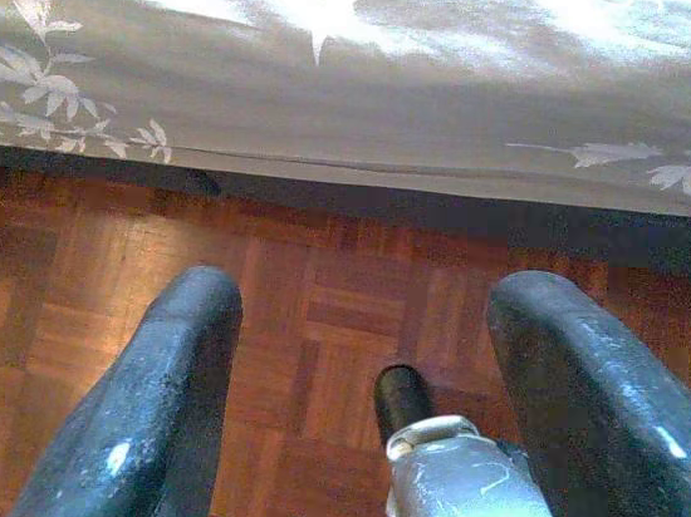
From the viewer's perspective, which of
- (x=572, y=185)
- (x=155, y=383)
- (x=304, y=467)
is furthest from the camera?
(x=304, y=467)

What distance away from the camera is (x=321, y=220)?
70.0 cm

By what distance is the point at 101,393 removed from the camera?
0.197ft

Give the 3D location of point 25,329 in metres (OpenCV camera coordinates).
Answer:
(-0.465, 0.103, 0.706)

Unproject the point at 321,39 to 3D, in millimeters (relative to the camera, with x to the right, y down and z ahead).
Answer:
(-15, -133, 306)

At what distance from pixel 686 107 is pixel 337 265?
46.2 centimetres

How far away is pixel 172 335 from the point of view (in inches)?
2.71

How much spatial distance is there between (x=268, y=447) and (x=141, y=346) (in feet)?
2.135

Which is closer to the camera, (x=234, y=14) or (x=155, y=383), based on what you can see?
(x=155, y=383)

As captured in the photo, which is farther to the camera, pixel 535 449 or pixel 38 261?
pixel 38 261

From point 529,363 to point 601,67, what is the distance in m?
0.254

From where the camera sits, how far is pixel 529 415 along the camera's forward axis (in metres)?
0.089

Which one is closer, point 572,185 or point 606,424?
point 606,424

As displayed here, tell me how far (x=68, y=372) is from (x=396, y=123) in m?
0.604

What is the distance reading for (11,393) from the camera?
27.34 inches

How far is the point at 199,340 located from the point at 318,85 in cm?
28.8

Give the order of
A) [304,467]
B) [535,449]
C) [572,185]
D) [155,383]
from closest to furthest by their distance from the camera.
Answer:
[155,383] → [535,449] → [572,185] → [304,467]

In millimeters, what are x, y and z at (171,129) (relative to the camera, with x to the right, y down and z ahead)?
(-149, -110, 425)

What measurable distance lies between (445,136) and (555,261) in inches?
15.38

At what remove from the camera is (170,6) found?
0.309 metres

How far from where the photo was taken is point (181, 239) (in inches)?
27.82

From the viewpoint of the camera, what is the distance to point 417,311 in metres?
0.677

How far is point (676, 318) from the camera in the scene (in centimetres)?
65.3
